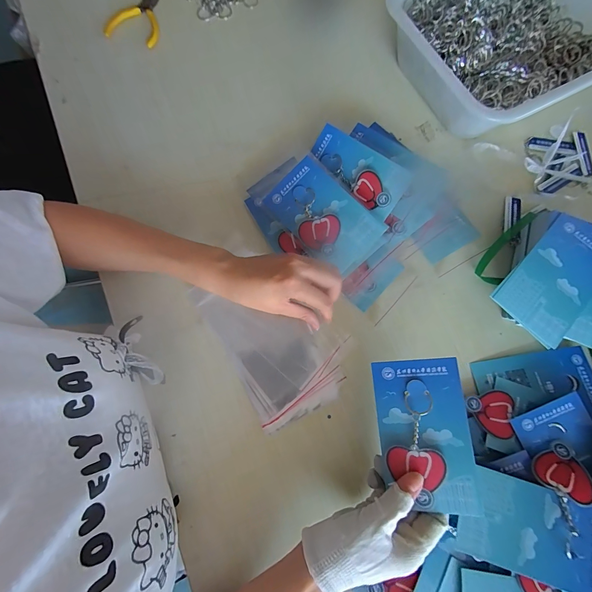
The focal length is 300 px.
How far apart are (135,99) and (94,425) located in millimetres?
539

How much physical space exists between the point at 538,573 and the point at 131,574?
35.4 cm

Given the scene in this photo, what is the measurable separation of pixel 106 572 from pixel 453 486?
0.271 meters

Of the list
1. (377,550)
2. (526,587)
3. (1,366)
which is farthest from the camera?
(526,587)

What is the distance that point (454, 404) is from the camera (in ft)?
0.931

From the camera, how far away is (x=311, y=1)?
488 mm

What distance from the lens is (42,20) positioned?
30.54 inches

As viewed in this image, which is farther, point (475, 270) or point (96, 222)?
point (475, 270)

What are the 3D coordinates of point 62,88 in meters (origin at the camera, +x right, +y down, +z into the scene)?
(-0.341, -0.303, 0.444)

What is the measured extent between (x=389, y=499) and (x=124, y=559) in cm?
20.4

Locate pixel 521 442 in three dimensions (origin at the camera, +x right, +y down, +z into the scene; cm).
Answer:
(24.5, 15.9, 33.0)

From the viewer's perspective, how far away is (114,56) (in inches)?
18.44

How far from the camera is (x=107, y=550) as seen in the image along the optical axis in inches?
7.78

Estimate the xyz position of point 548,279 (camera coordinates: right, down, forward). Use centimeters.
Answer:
(27.4, -1.8, 33.0)

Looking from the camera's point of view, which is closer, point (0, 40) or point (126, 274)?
point (126, 274)

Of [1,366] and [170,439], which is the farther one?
[170,439]

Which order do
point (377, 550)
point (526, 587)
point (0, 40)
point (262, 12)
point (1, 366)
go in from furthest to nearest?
point (0, 40), point (262, 12), point (526, 587), point (377, 550), point (1, 366)

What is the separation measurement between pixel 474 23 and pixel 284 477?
0.596 metres

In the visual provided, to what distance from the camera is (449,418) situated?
0.282 meters

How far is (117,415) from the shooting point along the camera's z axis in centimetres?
24.6

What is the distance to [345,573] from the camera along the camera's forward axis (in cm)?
24.5

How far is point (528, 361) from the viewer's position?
14.41 inches

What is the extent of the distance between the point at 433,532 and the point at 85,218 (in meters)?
0.451
